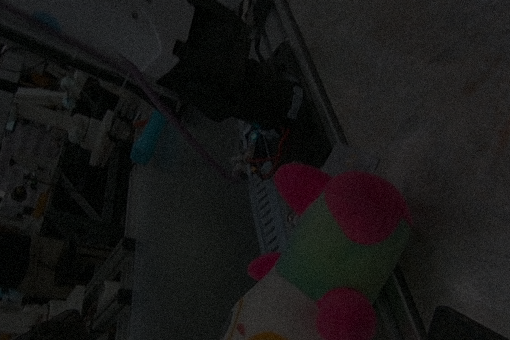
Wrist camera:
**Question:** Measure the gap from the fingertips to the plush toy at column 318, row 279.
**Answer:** ~12.8 cm

